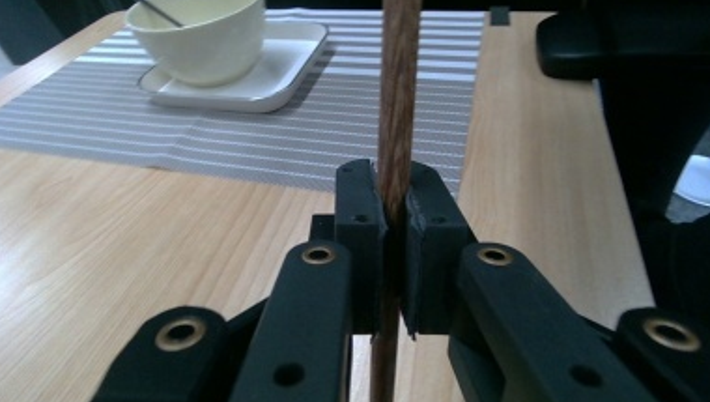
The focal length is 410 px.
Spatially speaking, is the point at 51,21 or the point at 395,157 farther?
the point at 51,21

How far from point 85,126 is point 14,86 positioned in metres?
0.148

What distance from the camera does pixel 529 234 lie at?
22.8 centimetres

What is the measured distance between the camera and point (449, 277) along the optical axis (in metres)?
0.081

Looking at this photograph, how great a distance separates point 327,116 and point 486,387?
282 mm

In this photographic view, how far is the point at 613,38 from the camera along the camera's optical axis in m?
0.327

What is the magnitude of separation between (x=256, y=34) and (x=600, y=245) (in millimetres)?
315

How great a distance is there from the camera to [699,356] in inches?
2.13

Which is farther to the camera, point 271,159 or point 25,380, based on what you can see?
point 271,159

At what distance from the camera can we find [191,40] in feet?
1.048

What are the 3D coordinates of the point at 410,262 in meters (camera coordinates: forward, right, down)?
(0.086, 0.012, 0.013)

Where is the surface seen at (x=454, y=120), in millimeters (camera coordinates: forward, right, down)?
(309, 76, -61)

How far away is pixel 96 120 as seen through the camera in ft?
1.180

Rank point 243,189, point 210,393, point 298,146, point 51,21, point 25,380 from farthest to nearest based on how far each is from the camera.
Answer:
point 51,21 → point 298,146 → point 243,189 → point 25,380 → point 210,393

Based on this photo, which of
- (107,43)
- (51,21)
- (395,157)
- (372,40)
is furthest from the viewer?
(51,21)

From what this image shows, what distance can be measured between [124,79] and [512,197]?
388mm

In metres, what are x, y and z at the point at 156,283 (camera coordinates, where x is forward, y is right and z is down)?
(0.230, -0.113, 0.047)

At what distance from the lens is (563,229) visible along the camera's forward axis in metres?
0.229

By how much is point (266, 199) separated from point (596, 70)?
279mm

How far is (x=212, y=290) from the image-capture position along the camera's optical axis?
22.3 centimetres

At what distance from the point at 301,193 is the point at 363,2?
1.222ft

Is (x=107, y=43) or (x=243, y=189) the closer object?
(x=243, y=189)

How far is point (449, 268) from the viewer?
0.081m
